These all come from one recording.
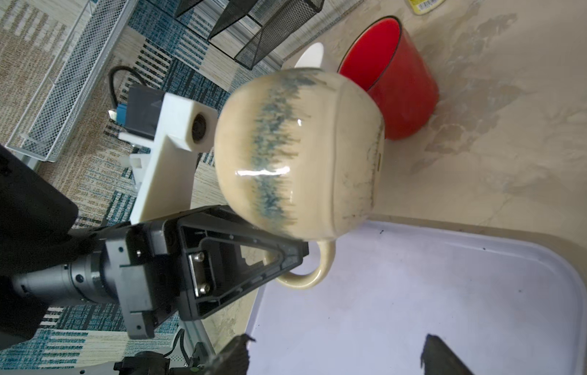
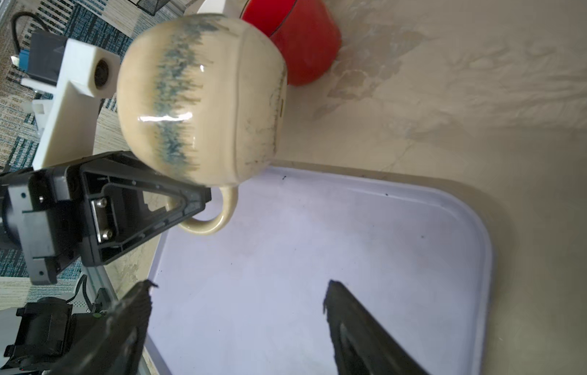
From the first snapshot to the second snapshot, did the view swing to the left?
no
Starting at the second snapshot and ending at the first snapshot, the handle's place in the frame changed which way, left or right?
right
